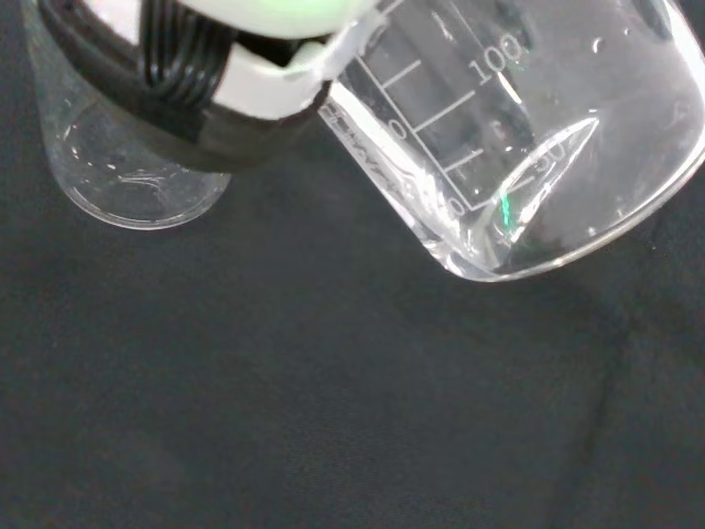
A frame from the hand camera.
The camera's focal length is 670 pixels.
(1) Looking at this photo, what's the depth of pixel <513, 451>, in inches? Answer in a sentence.
Solution: It's about 10.0 inches away.
(2) What distance is pixel <585, 322> from the camera at, in inches? Answer in a sentence.
Solution: The depth is 11.3 inches.
(3) how far away is pixel <143, 228> from the camera in this shot
(Unit: inches) Answer in a sentence.
Solution: The camera is 9.4 inches from pixel <143, 228>.
(4) So how far away from us is pixel <540, 498> in this picture, in inches? Answer in a sentence.
Solution: Its depth is about 9.9 inches.
(5) i need the depth for pixel <657, 483>
(Unit: inches) Tell me briefly.
Solution: Estimated at 10.6 inches.
(6) distance from pixel <607, 493> to pixel <513, 451>, in inches? Tell me briefly.
Solution: Best guess: 1.6 inches.
(7) How distant is pixel <540, 498> from pixel <657, 483>, in inches? Tell me briefly.
Solution: About 2.1 inches, straight-line.
